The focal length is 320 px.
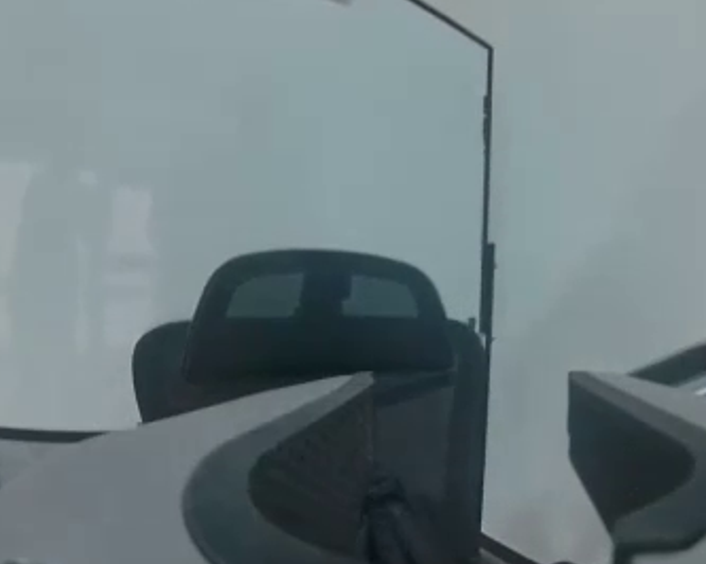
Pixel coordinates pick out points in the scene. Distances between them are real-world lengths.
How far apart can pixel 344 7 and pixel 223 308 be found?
0.574 meters

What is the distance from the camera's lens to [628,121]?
48.8cm

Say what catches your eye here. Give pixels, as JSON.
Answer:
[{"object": "dark strap", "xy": [380, 550]}]

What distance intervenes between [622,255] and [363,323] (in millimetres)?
597

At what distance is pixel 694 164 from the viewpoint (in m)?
0.377

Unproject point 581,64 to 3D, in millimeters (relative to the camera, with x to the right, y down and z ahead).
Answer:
(567, -574, 564)

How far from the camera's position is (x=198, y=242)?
50.1 cm

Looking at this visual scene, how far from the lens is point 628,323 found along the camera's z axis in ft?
1.821

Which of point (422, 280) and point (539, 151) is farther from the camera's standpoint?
point (539, 151)

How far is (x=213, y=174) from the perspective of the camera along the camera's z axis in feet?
1.614

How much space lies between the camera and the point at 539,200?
0.728m

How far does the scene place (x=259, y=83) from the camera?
1.604 ft

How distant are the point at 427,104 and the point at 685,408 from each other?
2.355 ft

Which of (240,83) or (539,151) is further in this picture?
(539,151)

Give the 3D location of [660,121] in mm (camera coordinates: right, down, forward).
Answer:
(657, -343, 423)

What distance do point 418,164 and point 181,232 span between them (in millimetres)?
453

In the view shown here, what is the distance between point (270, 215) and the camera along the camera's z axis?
0.537m
